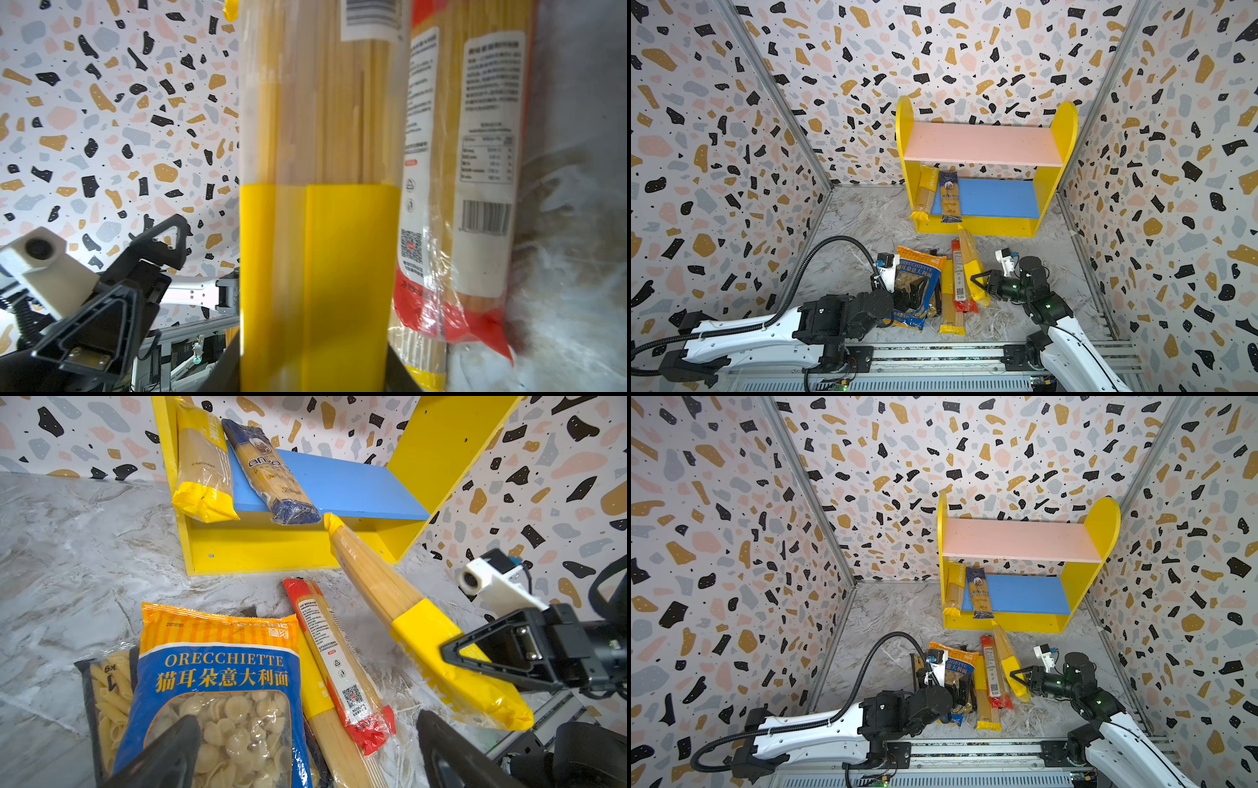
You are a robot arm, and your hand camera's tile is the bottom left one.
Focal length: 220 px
Aligning the TCP with the darker penne bag located at <108, 691> requires a shift to the left.
Projected onto the approach axis, the distance from the fingertips to the darker penne bag located at <108, 691> comes to 4.5 in.
Centering the tool tip on the orecchiette bag located at <218, 684> calls for a sideways translation of 3.4 in left.
